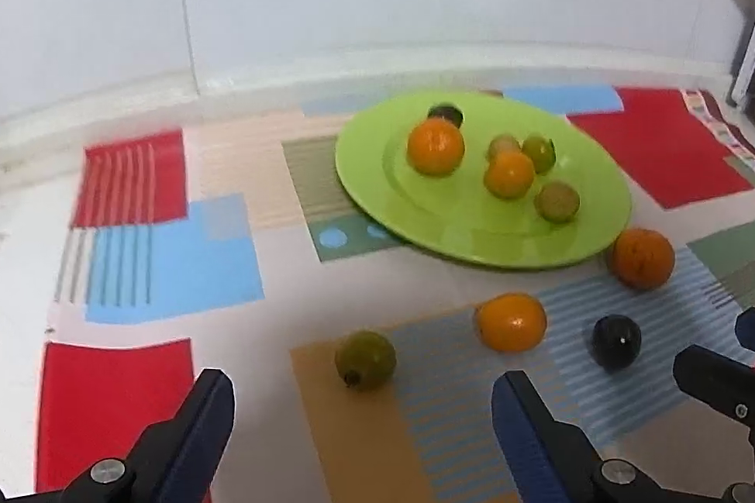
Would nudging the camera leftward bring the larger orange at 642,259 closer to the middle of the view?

no

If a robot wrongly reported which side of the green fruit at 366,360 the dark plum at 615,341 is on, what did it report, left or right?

left

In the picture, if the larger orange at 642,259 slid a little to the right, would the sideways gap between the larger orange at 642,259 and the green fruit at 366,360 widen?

yes

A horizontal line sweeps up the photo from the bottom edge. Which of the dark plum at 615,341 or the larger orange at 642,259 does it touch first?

the dark plum

